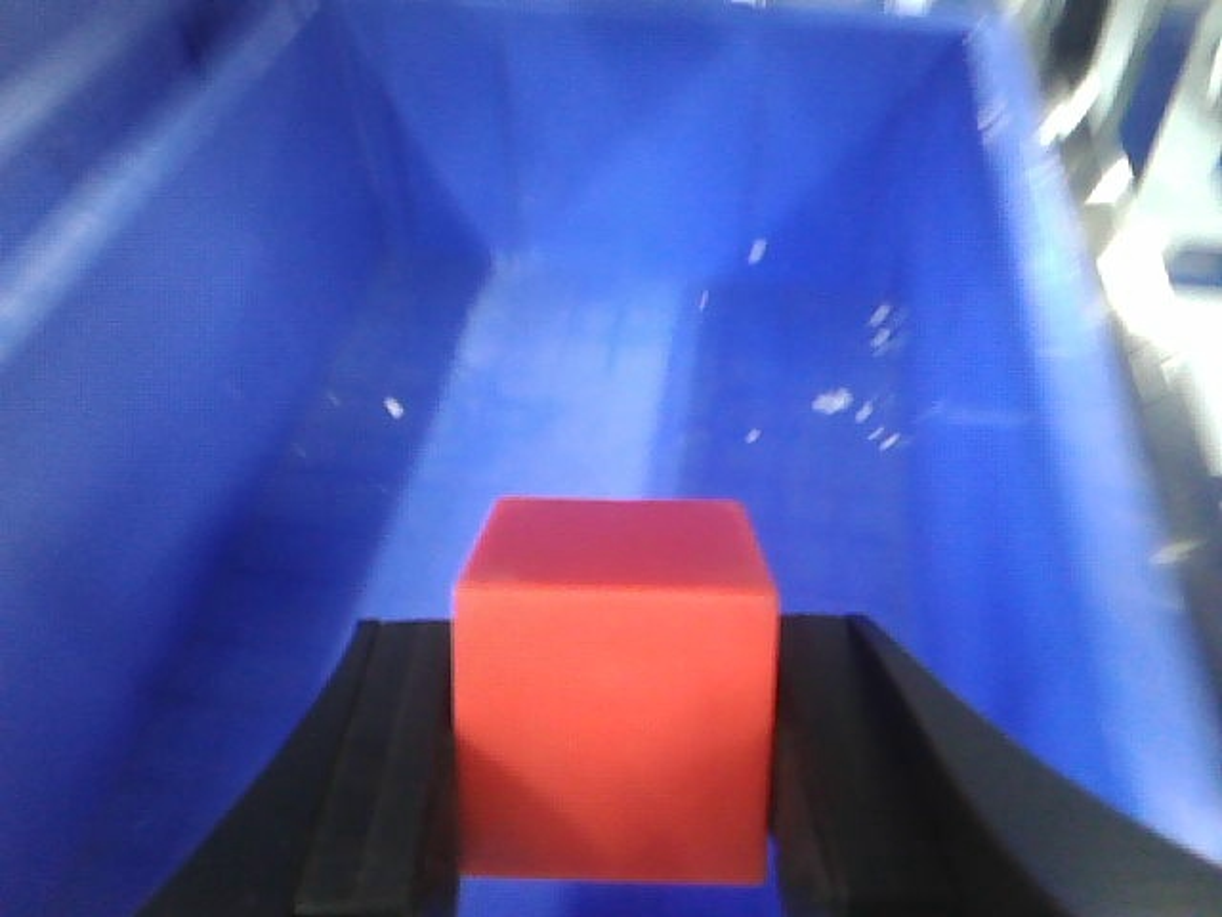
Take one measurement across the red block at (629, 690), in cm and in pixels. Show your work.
Real size ≈ 3.4 cm
Endpoints: (453, 687), (776, 694)
Size in the image = √((776 - 453)² + (694 - 687)²) = 323 px
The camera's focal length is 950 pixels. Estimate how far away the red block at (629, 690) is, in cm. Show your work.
Distance from the camera = focal length × real size / size in the image = 950 × 3.4 / 323 = 10.0 cm
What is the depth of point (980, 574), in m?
0.339
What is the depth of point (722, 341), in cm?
54.0
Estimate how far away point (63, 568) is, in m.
0.332
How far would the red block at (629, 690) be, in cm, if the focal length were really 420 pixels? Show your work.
Distance from the camera = focal length × real size / size in the image = 420 × 3.4 / 323 = 4.4 cm
